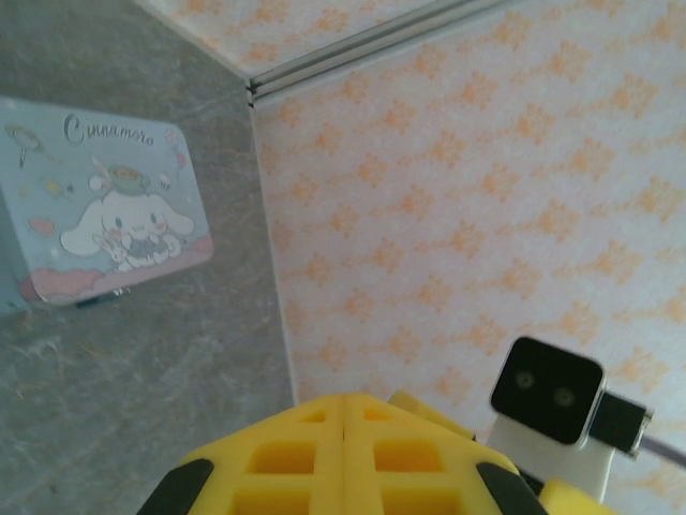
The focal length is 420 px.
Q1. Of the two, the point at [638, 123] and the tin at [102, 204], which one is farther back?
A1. point at [638, 123]

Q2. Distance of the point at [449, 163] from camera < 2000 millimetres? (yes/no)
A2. yes

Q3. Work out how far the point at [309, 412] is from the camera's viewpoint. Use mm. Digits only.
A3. 82

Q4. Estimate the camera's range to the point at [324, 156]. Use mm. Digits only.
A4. 720

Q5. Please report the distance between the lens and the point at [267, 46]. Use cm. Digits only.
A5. 67

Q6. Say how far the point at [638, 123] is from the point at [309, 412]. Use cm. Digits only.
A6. 65

